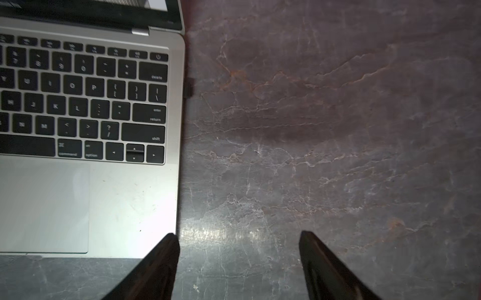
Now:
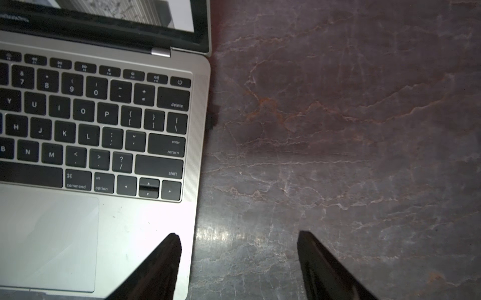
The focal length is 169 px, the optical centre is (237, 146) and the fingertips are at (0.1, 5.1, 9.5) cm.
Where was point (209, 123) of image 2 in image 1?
[186, 93]
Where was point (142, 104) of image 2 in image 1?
[126, 78]
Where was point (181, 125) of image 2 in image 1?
[161, 95]
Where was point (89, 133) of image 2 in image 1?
[79, 105]
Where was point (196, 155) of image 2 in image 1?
[176, 121]
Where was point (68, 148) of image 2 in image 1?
[59, 120]
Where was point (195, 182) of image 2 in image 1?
[176, 146]
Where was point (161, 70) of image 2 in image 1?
[141, 47]
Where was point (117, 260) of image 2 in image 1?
[108, 221]
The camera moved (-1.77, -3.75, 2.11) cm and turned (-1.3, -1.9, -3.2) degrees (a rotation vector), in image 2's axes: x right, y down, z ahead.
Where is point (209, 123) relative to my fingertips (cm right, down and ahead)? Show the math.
In image 1: (186, 93)
Lens distortion: small
With the camera's turn undone = (186, 93) rotated by (1.3, 1.9, 3.2) degrees = (195, 87)
Disparity in y = 87 - 123 = -36 px
Pixels from centre = 87 - 146 = -59 px
Depth = (focal length * move down - pixels from centre * move ahead) / disparity = (169 * (-3.75) - (-59) * 2.11) / (-36) = (-633.75 - (-124.49)) / (-36) = -509.26 / (-36) = 14.1 cm
Right of the camera = (x - centre x) * depth / focal length = (209 - 237) * 14.1 / 169 = -2.3 cm
Down from the camera = (y - centre y) * depth / focal length = (123 - 146) * 14.1 / 169 = -1.9 cm
Offset = (right, down, depth) - fingertips = (-2.3, -1.9, 14.1) - (0.1, 5.1, 9.5) = (-2.4, -7.0, 4.6) cm
Is that point where the fingertips would close? no
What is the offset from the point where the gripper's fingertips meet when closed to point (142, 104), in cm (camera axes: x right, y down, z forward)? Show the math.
In image 1: (126, 78)
Lens distortion: small
With the camera's turn undone = (126, 78) rotated by (1.3, 1.9, 3.2) degrees = (137, 69)
Disparity in y = 69 - 104 = -35 px
Pixels from centre = 69 - 146 = -77 px
Depth = (focal length * move down - pixels from centre * move ahead) / disparity = (169 * (-3.75) - (-77) * 2.11) / (-35) = (-633.75 - (-162.47)) / (-35) = -471.28 / (-35) = 13.5 cm
Right of the camera: about -7.6 cm
Down from the camera: about -3.1 cm
Offset = (right, down, depth) - fingertips = (-7.6, -3.1, 13.5) - (0.1, 5.1, 9.5) = (-7.7, -8.2, 4.0) cm
Is that point where the fingertips would close? no
